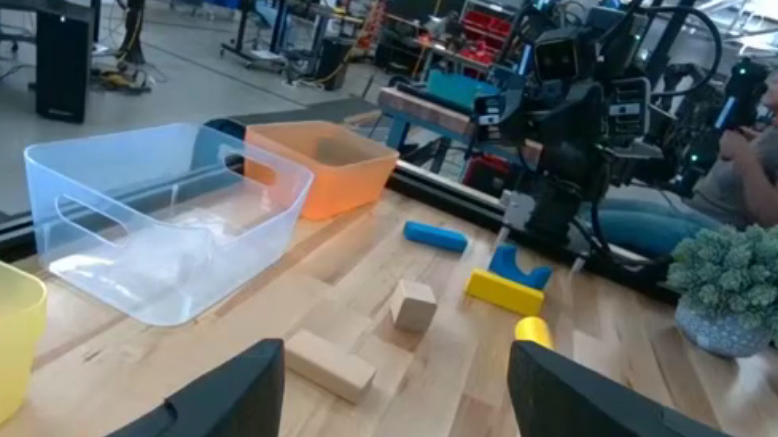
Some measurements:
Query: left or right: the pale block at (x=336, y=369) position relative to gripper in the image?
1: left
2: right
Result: 1
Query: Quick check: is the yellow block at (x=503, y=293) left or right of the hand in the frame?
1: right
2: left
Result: 1
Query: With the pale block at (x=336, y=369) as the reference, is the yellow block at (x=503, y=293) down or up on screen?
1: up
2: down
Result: 1
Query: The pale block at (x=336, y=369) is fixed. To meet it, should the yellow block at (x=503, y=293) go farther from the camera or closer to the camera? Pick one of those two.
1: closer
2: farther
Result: 1
